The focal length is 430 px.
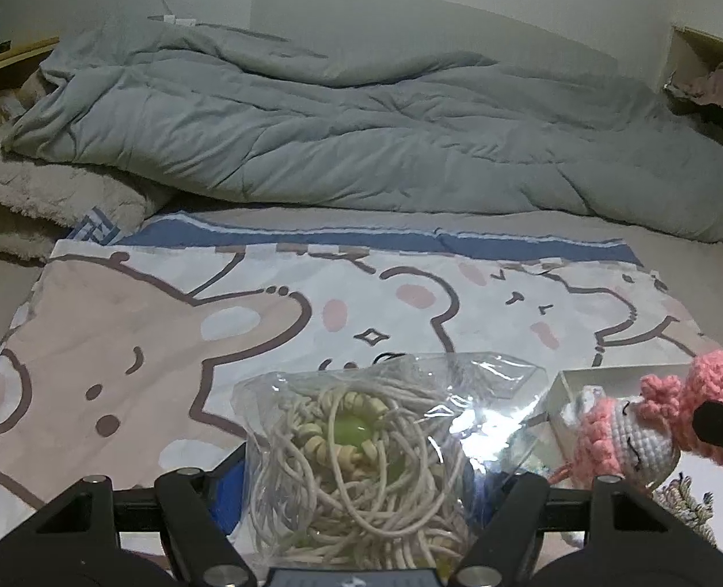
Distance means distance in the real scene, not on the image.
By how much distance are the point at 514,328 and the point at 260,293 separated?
30.2 cm

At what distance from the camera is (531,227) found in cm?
74.7

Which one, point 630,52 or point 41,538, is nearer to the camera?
point 41,538

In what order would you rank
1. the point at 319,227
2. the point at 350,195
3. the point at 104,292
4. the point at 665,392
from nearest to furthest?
the point at 665,392 < the point at 104,292 < the point at 319,227 < the point at 350,195

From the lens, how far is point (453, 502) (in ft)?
0.336

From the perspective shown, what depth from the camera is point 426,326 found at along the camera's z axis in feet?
1.559

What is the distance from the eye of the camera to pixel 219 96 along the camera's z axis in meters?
0.692

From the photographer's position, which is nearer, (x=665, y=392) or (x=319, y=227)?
(x=665, y=392)

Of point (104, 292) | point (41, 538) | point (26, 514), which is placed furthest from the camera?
point (104, 292)

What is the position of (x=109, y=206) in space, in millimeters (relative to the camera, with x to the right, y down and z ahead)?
(-373, -142, 558)

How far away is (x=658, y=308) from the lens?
559mm

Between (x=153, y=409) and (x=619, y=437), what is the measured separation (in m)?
0.362

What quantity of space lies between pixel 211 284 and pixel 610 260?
614mm

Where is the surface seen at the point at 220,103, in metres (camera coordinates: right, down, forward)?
(-0.239, -0.337, 0.668)

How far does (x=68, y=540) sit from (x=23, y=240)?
65.2 centimetres

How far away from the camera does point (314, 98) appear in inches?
31.87

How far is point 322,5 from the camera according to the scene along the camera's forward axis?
0.955 meters

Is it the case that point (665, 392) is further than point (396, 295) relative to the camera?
No

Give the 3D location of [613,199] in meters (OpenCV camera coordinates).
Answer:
(0.552, -0.223, 0.819)

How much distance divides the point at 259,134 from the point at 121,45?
0.415 meters

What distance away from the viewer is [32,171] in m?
0.486

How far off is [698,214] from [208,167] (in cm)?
113.3

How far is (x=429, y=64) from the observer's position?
0.964 metres
